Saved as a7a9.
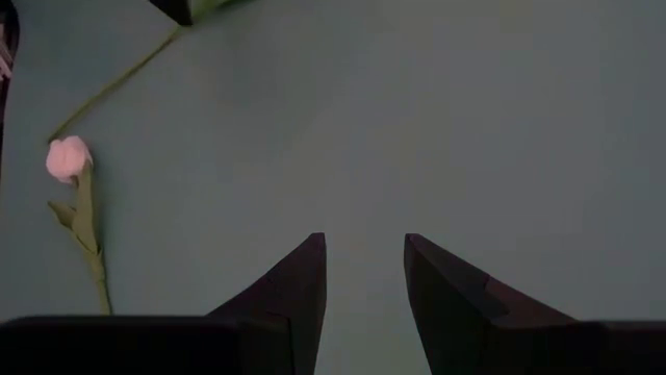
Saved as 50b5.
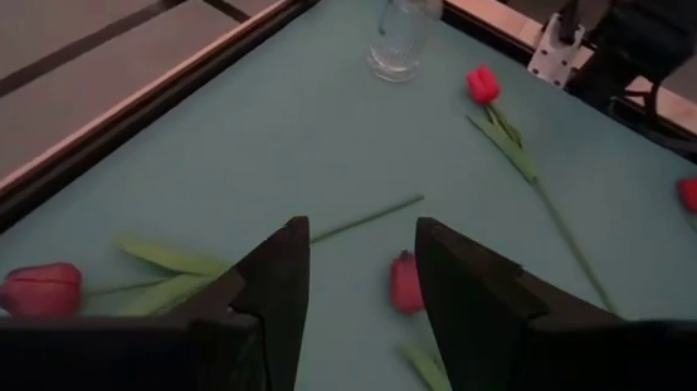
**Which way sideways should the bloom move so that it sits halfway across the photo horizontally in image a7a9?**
right

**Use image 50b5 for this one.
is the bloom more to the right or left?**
right

